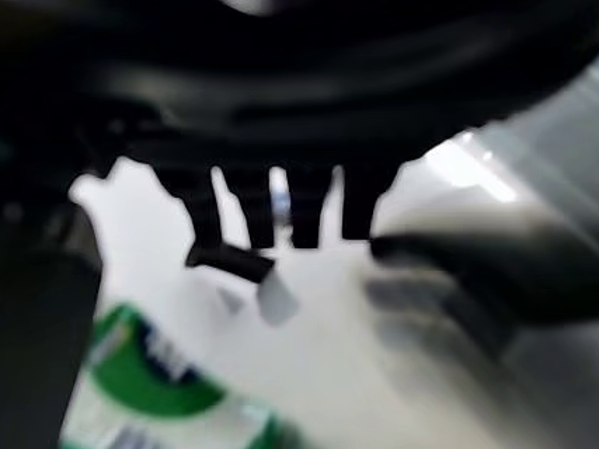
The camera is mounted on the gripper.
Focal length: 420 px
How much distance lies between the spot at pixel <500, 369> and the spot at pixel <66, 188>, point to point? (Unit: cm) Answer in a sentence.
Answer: The spot at pixel <500, 369> and the spot at pixel <66, 188> sit about 11.6 centimetres from each other.
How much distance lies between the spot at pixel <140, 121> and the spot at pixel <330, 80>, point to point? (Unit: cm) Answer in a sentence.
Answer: The spot at pixel <140, 121> and the spot at pixel <330, 80> sit about 2.8 centimetres from each other.
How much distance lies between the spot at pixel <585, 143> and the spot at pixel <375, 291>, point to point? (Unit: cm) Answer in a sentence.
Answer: The spot at pixel <585, 143> and the spot at pixel <375, 291> sit about 7.9 centimetres from each other.
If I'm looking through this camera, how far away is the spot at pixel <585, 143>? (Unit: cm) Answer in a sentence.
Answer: In camera coordinates, the spot at pixel <585, 143> has a depth of 13.3 centimetres.
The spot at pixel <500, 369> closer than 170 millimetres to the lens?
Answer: Yes
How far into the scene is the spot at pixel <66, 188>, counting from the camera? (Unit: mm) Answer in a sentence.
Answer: Measured from the camera, the spot at pixel <66, 188> is 70 millimetres away.
